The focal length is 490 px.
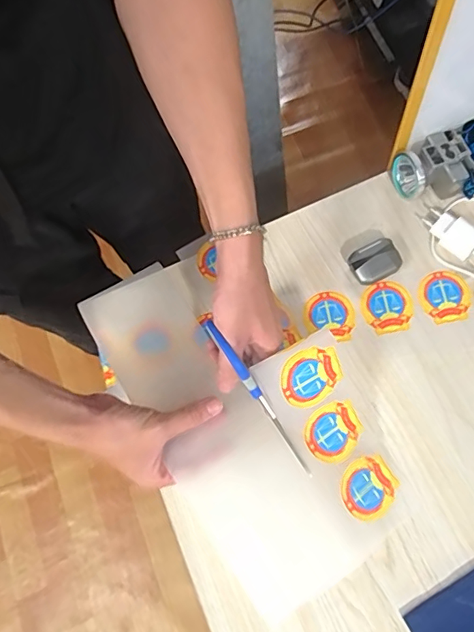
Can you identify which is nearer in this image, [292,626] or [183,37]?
[183,37]

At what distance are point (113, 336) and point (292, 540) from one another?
0.312 meters

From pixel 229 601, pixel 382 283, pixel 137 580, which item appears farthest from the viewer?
pixel 137 580

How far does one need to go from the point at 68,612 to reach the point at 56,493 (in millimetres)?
283

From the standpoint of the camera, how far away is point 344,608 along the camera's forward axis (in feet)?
1.635

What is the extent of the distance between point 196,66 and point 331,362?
0.957ft

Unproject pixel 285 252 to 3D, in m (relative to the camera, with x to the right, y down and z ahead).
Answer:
(0.065, -0.081, 0.626)

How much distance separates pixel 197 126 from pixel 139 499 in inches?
43.48

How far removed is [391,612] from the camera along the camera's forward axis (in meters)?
0.492

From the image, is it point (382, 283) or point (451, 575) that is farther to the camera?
point (382, 283)

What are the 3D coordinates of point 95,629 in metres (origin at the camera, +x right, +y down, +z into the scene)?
(-0.333, 0.751, 1.223)

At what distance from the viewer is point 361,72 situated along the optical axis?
1586 millimetres

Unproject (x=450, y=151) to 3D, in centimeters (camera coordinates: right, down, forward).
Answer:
(26.6, -20.5, 58.4)

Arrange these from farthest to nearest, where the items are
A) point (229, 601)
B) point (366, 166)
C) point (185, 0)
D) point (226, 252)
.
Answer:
1. point (366, 166)
2. point (229, 601)
3. point (226, 252)
4. point (185, 0)

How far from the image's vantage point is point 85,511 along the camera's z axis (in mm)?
1311

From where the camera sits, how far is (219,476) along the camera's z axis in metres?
0.549

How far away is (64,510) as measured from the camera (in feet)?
4.347

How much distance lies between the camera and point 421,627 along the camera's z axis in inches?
19.05

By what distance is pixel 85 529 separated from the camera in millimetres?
1300

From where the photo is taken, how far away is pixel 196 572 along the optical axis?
528 mm

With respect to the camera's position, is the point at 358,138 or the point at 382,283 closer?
the point at 382,283

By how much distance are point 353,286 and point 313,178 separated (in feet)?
3.438

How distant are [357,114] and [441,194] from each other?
104.5 centimetres
